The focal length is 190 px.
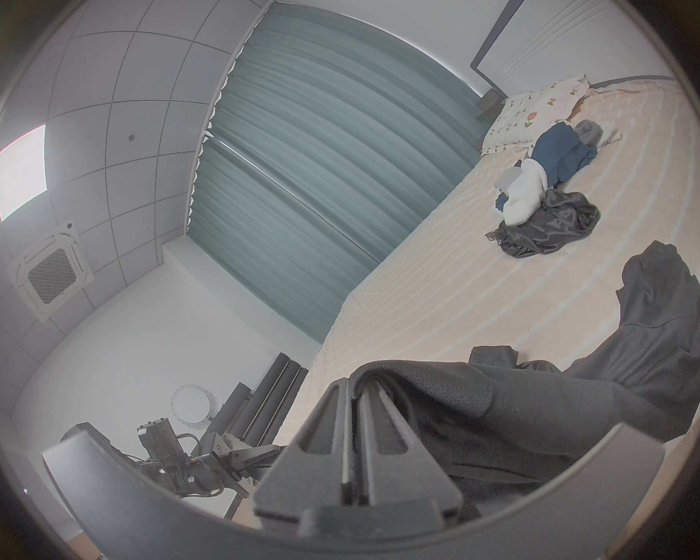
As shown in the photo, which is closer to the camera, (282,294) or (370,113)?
(370,113)

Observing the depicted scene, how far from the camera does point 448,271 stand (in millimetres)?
600

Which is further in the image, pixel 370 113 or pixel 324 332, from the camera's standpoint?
pixel 324 332

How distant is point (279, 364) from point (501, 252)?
8.663ft

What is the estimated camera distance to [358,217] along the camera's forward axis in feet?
5.766

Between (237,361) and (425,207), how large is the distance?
2.823m

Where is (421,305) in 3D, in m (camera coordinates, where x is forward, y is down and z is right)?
(0.607, 0.084, 0.235)

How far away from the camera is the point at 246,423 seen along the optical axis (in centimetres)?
164.0

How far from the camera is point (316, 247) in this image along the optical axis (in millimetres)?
2044

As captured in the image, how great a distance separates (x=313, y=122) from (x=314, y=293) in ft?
6.055

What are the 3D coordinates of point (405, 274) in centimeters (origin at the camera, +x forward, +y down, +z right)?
(93.1, -2.7, 27.1)

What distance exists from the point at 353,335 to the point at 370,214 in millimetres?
1170

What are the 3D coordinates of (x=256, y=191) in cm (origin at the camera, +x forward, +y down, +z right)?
(187.1, -96.8, -102.0)

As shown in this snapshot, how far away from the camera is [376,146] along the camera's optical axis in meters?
1.398

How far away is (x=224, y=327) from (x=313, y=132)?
259.6cm

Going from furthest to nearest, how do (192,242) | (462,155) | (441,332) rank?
(192,242) → (462,155) → (441,332)

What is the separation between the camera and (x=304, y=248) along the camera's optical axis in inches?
82.32

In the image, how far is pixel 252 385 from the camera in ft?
7.093

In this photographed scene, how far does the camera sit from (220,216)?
7.117ft

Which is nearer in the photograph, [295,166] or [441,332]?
[441,332]

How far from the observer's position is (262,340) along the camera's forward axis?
2.479 metres

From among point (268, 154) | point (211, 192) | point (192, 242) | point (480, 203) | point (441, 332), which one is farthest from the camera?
point (192, 242)

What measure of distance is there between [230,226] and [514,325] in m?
2.782
